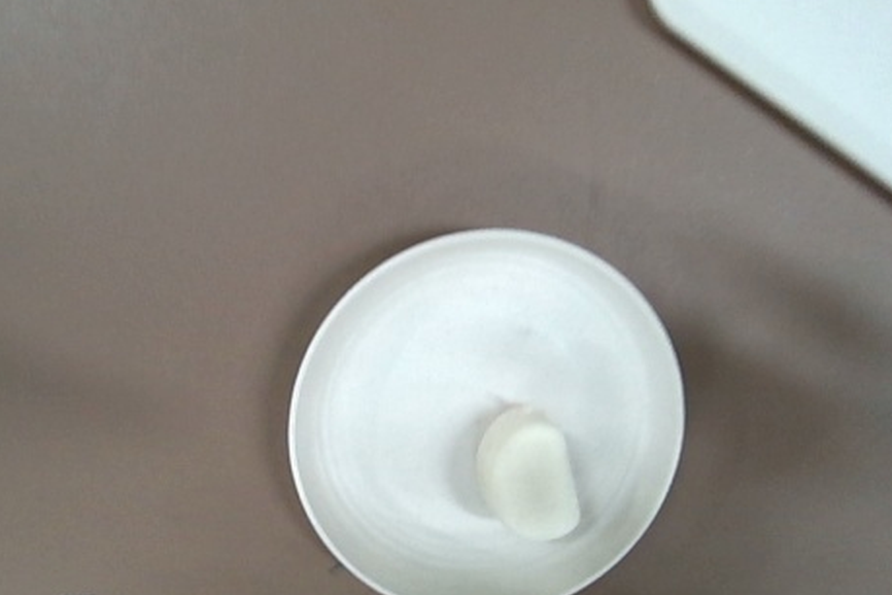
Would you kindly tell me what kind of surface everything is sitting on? Everything is on a plain, brownish-grey surface.
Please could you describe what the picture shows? The picture shows a round white dish holding one pale, rounded piece, with the corner of another white object at the upper right.
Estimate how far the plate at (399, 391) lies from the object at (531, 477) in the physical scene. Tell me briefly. Somewhere around 7.8 cm.
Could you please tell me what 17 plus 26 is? It is 43.
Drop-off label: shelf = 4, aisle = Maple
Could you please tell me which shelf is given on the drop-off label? The label gives shelf 4.
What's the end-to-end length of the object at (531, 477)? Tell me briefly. Around 6.7 cm, longest side.
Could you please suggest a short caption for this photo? A pale, rounded piece rests on a round white dish.
